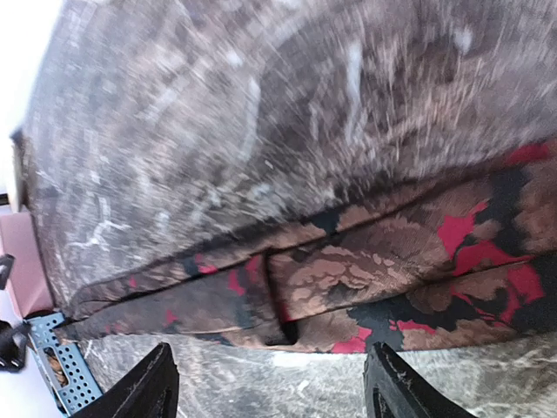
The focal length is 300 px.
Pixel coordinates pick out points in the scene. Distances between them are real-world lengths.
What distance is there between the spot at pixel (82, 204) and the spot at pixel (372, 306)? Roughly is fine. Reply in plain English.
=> Straight-line distance, the spot at pixel (82, 204) to the spot at pixel (372, 306): 31 centimeters.
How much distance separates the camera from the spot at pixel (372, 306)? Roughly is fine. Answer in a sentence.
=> The camera sees the spot at pixel (372, 306) at a depth of 11 centimeters.
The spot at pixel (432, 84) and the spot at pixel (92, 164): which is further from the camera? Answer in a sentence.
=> When the spot at pixel (432, 84) and the spot at pixel (92, 164) are compared by camera distance, the farther is the spot at pixel (92, 164).
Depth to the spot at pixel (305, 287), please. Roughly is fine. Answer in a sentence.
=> The spot at pixel (305, 287) sits 13 centimeters from the camera.
